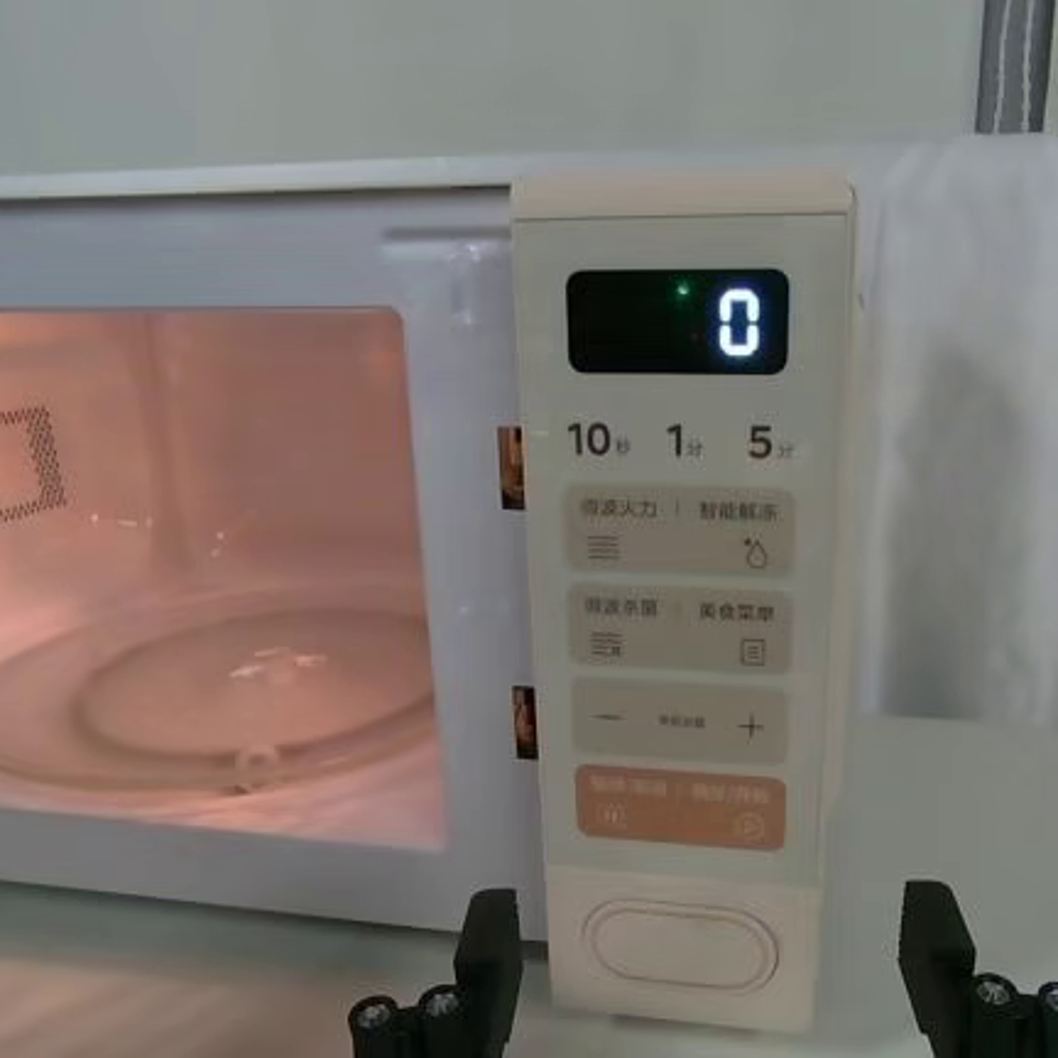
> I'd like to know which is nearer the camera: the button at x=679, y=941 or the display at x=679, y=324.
The display.
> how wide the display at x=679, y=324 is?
2.3 cm.
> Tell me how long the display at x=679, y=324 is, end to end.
5.2 cm.
